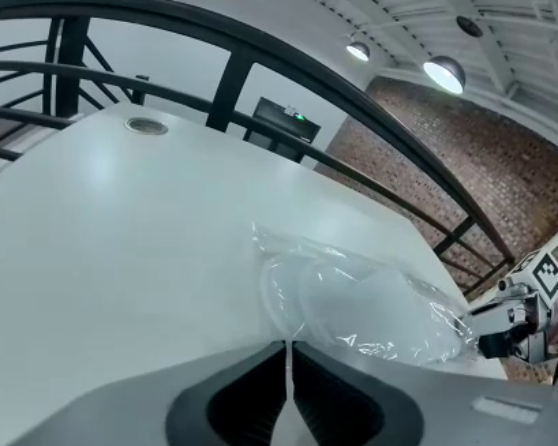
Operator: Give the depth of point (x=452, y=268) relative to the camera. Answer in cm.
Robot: Around 215.3 cm
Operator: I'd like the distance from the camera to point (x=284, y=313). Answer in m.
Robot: Around 0.150 m
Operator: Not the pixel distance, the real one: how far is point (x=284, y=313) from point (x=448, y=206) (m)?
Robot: Around 3.501 m
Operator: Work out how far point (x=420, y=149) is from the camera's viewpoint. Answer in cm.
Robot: Around 64.9 cm
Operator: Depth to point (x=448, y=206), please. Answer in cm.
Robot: Around 255.9 cm
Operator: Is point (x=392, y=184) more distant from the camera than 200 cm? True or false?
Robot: True
